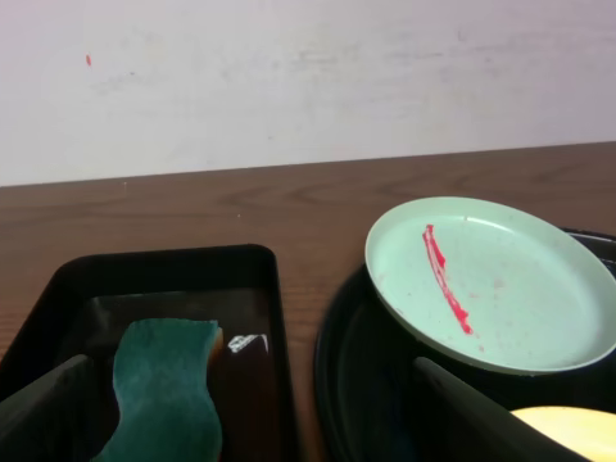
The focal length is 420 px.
Relative to the gripper, the yellow plate at (580, 430) is on the right.
From where the picture was taken, the yellow plate at (580, 430) is about 9 inches away.
To line up on the yellow plate at (580, 430), the camera view shows the gripper should go down.
